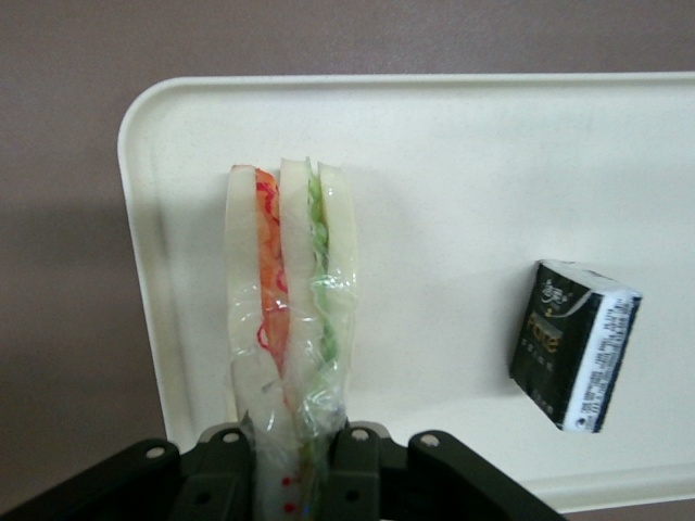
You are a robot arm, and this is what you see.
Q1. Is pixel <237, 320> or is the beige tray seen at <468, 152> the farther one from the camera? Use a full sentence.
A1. Looking at pixel <237, 320> and the beige tray seen at <468, 152>, the one further back is the beige tray seen at <468, 152>.

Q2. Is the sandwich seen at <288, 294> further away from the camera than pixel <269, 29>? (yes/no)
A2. no

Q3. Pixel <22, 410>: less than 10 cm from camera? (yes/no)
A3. no

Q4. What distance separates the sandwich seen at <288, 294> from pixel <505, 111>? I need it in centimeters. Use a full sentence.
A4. As the crow flies, the sandwich seen at <288, 294> to pixel <505, 111> is 15.3 cm.

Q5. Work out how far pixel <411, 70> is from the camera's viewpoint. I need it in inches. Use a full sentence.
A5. The range from the camera to pixel <411, 70> is 8.0 in.

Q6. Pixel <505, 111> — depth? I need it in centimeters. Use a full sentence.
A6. Pixel <505, 111> is at a depth of 21.2 cm.

